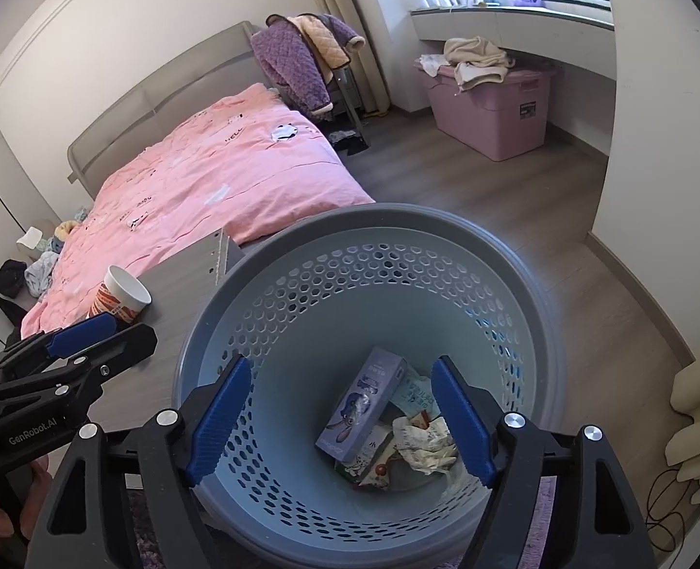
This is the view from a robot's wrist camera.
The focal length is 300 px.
point (538, 161) depth estimate: 1183 millimeters
range to point (330, 347): 346 millimeters
range to point (113, 188): 1577 millimeters
point (561, 95) depth value: 1055 millimeters
Distance (point (538, 161), point (299, 386)): 1508 millimeters
